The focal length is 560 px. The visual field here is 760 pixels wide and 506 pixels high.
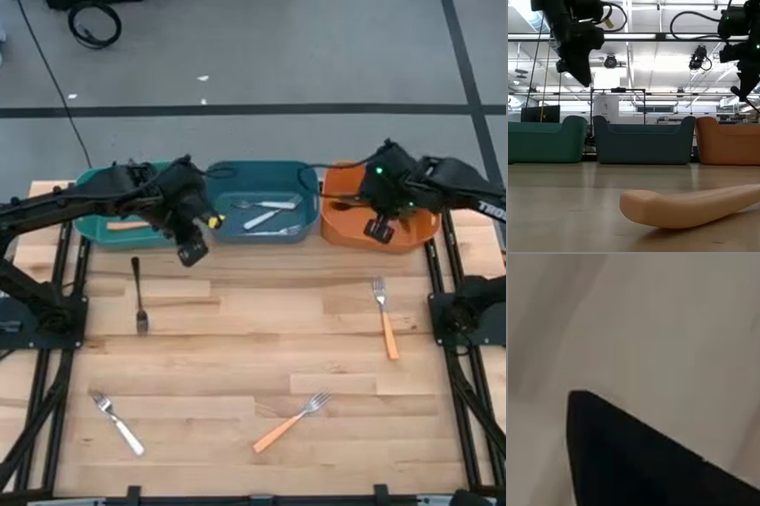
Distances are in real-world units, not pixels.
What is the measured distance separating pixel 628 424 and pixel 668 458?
0.51 inches

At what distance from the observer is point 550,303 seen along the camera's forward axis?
29.2 cm

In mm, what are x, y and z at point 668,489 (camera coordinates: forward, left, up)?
(71, -4, -13)

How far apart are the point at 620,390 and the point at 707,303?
0.230 feet

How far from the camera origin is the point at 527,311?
0.942 feet

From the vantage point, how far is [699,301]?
324mm

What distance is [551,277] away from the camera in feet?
0.957

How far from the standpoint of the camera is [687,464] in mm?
79

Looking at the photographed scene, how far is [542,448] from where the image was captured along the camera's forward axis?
292 mm

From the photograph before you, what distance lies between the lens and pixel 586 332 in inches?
11.79

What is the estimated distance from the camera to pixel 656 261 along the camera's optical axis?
1.031 ft

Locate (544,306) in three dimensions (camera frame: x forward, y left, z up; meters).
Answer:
(0.291, 0.046, 0.039)

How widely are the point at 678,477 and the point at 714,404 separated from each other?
25.6 centimetres

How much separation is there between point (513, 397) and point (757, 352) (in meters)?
0.140

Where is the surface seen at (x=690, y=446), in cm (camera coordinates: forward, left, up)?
(32.4, -2.8, -3.5)

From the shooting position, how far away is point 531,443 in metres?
0.289
